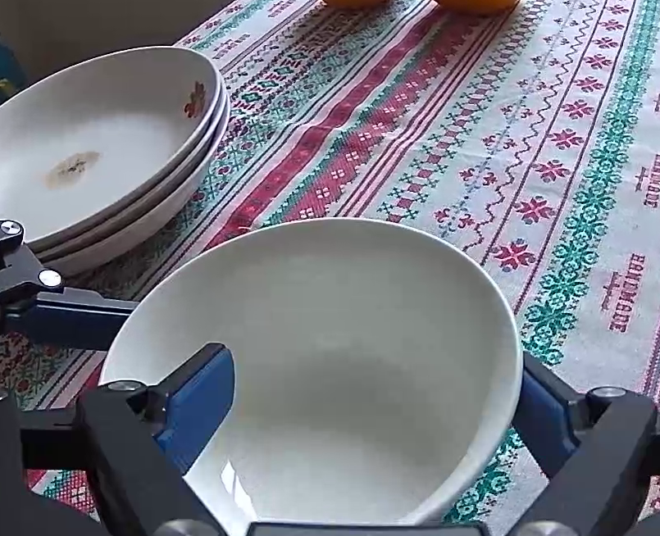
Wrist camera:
1. Work out which of the surface at (637, 294) and the surface at (589, 128) is closer to the camera.
the surface at (637, 294)
2. Tell me if the surface at (134, 9) is nearer to the camera than 600 millimetres.
no
3. what is distance of the tabletop at (595, 115) to the camera
No need to be exact. Spell it out.
two hundred ninety-four millimetres
